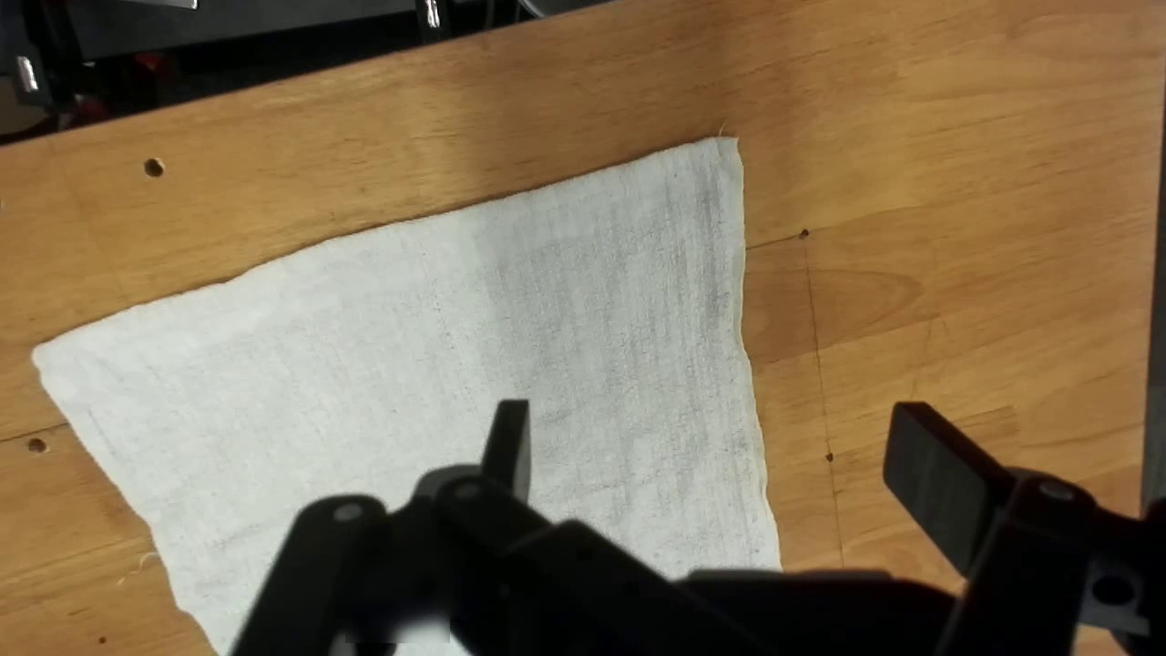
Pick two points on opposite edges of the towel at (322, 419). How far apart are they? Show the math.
Physical size ≈ 37.6 cm
Opposite edges: (91, 456), (746, 352)
Apparent size = √((746 − 91)² + (456 − 352)²) = 663 px
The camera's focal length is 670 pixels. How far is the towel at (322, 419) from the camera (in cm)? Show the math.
Depth = focal length × physical size ÷ apparent size = 670 × 37.6 ÷ 663 = 38.0 cm
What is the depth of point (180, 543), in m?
0.40
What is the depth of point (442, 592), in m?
0.12
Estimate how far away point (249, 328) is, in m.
0.36
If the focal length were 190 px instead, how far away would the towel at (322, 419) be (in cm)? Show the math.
Depth = focal length × physical size ÷ apparent size = 190 × 37.6 ÷ 663 = 10.8 cm
